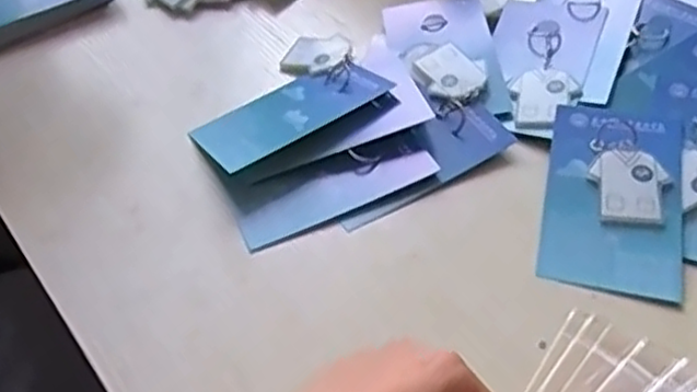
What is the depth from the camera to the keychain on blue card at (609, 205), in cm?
47.5
